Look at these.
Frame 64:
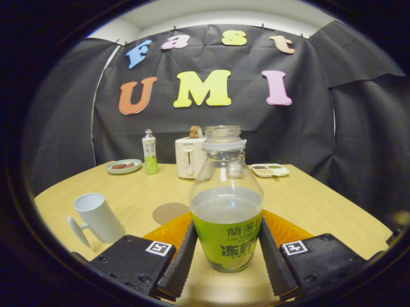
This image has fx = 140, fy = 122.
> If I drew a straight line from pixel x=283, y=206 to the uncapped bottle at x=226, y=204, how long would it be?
27.4 cm
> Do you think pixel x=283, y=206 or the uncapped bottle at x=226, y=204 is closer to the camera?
the uncapped bottle at x=226, y=204
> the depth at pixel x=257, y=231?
9.8 cm
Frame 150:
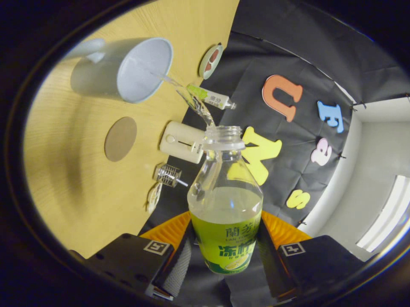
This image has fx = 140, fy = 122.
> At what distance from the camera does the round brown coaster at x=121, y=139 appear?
32.0 cm
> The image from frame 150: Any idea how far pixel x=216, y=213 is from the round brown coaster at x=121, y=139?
34.6 cm
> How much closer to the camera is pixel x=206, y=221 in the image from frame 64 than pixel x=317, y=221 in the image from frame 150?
92.1 cm
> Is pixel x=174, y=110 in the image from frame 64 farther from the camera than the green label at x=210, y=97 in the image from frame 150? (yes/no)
yes
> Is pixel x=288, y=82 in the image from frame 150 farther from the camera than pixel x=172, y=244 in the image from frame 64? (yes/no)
yes
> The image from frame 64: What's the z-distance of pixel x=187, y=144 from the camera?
49.0 cm
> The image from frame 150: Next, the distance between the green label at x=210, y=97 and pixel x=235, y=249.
51.8 cm
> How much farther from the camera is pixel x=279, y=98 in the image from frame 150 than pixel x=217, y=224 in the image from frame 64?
62.2 cm
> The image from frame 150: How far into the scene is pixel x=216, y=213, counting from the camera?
8.6 cm
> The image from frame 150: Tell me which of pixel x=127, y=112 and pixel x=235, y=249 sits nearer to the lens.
pixel x=235, y=249
